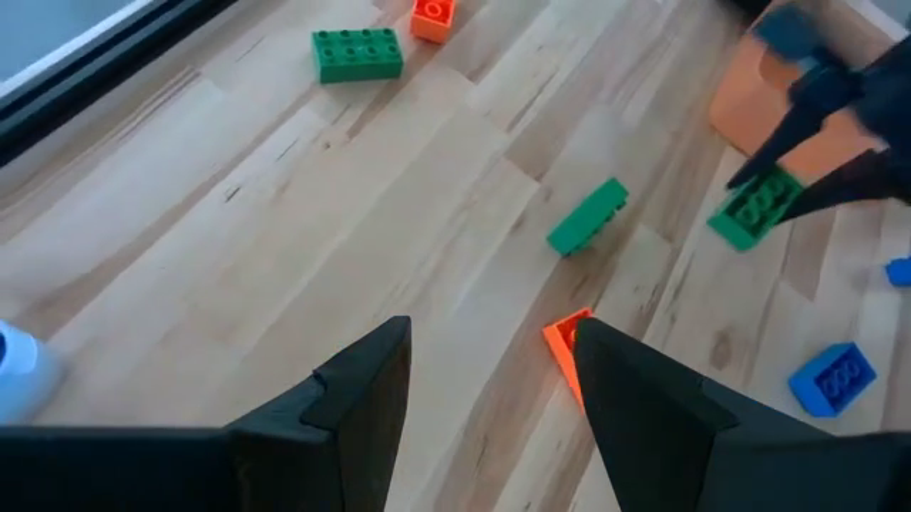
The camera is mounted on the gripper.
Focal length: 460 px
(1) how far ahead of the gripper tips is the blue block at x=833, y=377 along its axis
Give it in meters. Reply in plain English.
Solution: Close to 0.214 metres.
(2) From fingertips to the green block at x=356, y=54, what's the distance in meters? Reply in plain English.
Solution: About 0.307 metres straight-line.
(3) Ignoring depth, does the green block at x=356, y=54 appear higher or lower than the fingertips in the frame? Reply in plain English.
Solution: The green block at x=356, y=54 is higher in the frame.
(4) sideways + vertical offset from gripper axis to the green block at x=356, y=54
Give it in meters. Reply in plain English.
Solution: It's 0.088 metres left and 0.083 metres up.
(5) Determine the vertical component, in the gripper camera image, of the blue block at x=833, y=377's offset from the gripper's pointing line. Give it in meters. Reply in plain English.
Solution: 0.156 metres down in the tool frame.
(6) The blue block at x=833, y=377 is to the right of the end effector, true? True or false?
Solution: true
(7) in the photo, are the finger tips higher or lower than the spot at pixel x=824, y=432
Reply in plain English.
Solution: The finger tips are higher in the photo.
